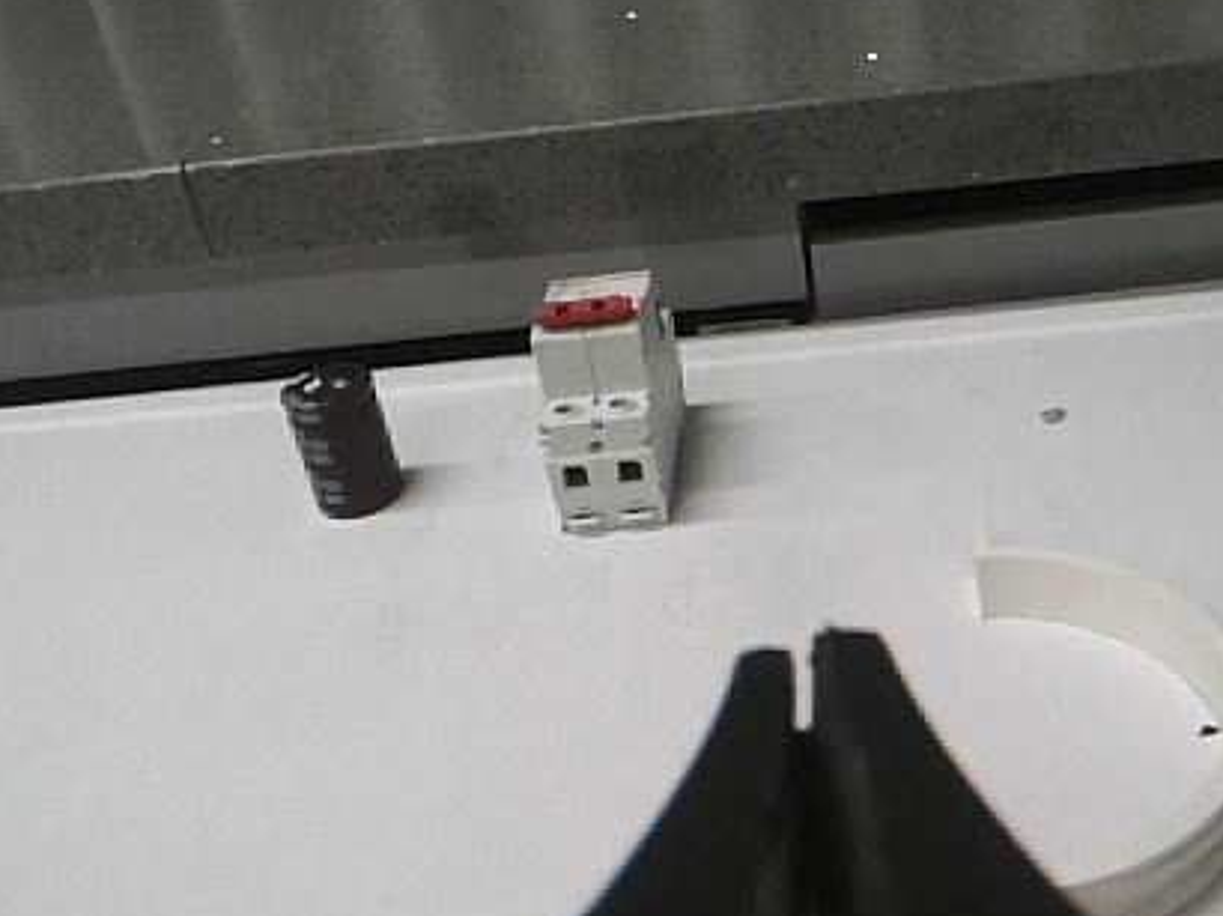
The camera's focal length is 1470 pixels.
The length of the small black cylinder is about 5.3cm.
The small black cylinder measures 2.8cm across.
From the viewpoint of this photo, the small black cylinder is 48.9cm away.
